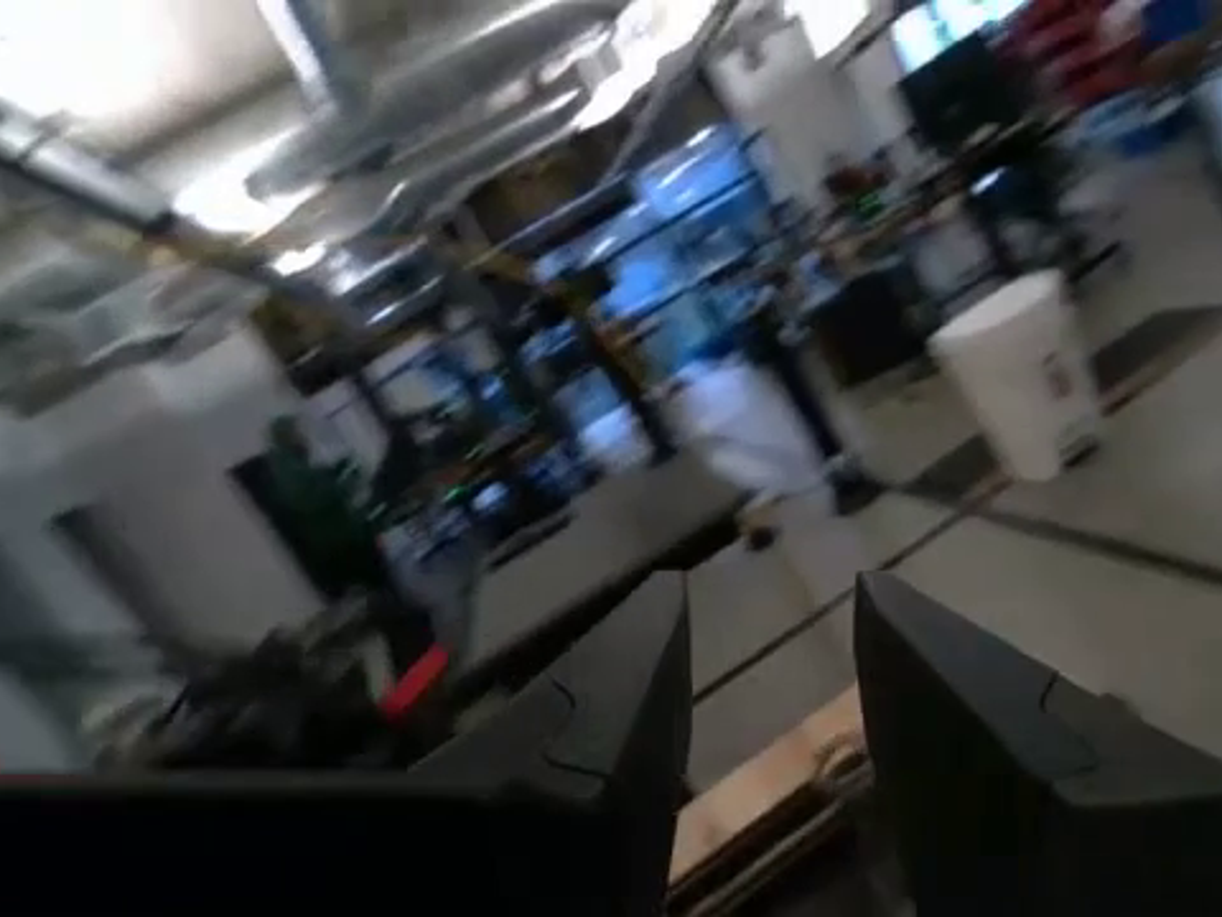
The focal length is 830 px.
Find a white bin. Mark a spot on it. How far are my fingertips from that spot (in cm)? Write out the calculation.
Where the fingertips would meet: at (779, 602), depth ≈ 10.9 cm
White bin: at (1006, 347), depth ≈ 269.8 cm
Ahead = object depth − fingertip depth = 269.8 − 10.9 = 258.9 cm
Right of the fingertips ≈ 99.5 cm
Down from the fingertips ≈ -39.0 cm
Straight-line distance = √(ahead² + right² + down²) = √(258.9² + 99.5² + (-39.0)²) = 280.1 cm
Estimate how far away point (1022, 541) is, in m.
2.62
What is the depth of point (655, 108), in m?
5.62
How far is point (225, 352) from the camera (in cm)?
534.6
